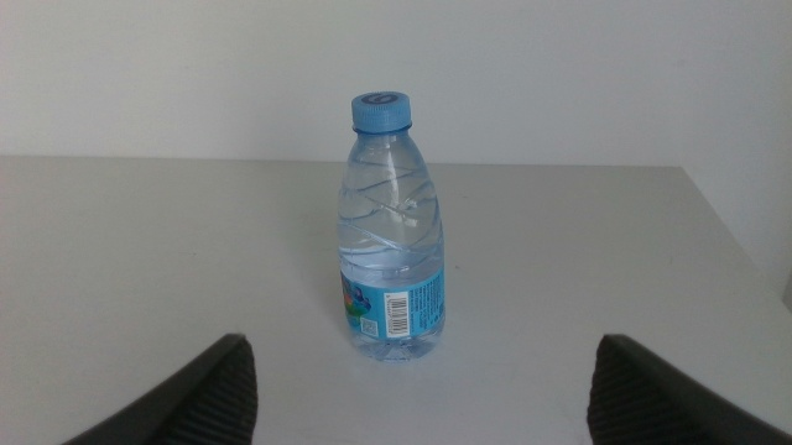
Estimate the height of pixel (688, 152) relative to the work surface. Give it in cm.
2
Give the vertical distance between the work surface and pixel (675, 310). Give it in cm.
0
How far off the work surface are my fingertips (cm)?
16
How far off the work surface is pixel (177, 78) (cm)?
11
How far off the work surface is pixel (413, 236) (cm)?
9
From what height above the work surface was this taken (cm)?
24
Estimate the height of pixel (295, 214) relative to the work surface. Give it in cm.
0
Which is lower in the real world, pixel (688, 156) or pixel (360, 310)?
pixel (688, 156)
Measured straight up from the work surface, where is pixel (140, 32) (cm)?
16
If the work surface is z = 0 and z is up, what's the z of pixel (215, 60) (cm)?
13
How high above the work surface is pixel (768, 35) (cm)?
14
